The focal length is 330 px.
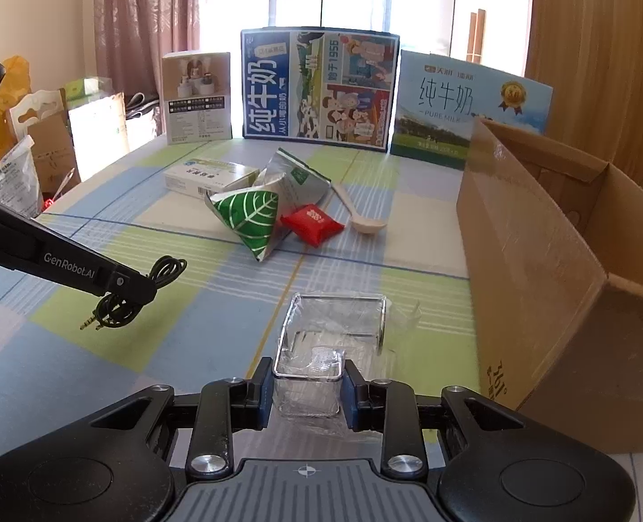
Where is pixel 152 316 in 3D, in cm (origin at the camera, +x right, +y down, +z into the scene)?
(-13.3, 4.2, 24.0)

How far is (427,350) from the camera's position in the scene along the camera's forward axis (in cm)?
23.1

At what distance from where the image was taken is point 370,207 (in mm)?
410

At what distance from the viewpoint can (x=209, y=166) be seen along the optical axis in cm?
43.3

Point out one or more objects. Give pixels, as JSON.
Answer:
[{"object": "window", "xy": [352, 2]}]

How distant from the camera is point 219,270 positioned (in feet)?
0.964

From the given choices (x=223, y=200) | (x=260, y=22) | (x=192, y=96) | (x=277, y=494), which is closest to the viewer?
(x=277, y=494)

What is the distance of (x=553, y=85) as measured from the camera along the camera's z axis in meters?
0.517

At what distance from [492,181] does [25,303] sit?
445mm

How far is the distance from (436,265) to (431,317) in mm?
75

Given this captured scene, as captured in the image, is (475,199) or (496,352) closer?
(496,352)

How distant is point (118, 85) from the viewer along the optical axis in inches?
57.23

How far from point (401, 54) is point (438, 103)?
0.340 feet

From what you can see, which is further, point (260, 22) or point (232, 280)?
point (260, 22)

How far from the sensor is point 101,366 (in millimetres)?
193

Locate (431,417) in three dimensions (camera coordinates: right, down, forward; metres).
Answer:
(0.031, 0.043, 0.084)

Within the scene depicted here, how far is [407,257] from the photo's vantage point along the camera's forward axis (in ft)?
1.069

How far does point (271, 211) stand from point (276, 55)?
0.375 meters
